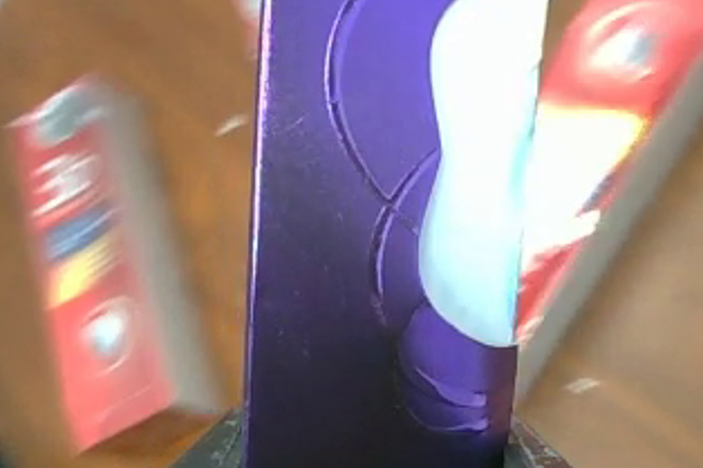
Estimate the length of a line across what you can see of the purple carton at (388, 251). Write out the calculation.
Real size ≈ 3.4 cm
Endpoints: (253, 243), (517, 260)
Apparent size = √((517 − 253)² + (260 − 243)²) = 265 px
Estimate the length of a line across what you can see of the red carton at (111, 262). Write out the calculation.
Real size ≈ 7.0 cm
Endpoints: (38, 283), (173, 245)
Apparent size = √((173 − 38)² + (283 − 245)²) = 140 px
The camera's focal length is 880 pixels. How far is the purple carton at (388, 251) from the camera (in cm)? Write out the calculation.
Depth = focal length × real size / apparent size = 880 × 3.4 / 265 = 11.3 cm
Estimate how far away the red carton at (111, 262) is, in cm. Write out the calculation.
Depth = focal length × real size / apparent size = 880 × 7.0 / 140 = 44.0 cm
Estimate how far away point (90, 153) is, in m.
0.45
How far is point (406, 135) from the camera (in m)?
0.11
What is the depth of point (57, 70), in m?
0.53
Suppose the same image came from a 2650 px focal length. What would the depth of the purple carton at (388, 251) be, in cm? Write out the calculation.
Depth = focal length × real size / apparent size = 2650 × 3.4 / 265 = 34.0 cm
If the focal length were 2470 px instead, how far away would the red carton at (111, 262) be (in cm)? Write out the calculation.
Depth = focal length × real size / apparent size = 2470 × 7.0 / 140 = 123.5 cm
